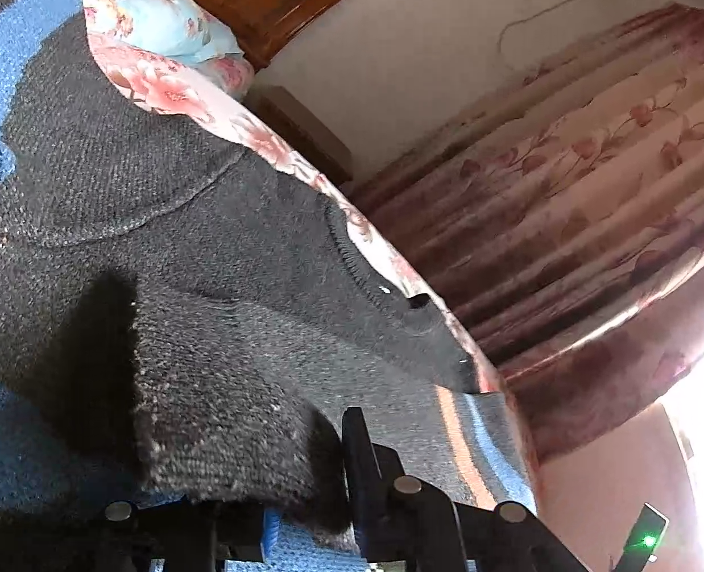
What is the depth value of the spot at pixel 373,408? 176 millimeters
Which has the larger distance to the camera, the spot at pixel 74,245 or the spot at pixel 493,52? The spot at pixel 493,52
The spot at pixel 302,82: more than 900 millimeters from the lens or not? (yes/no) Yes
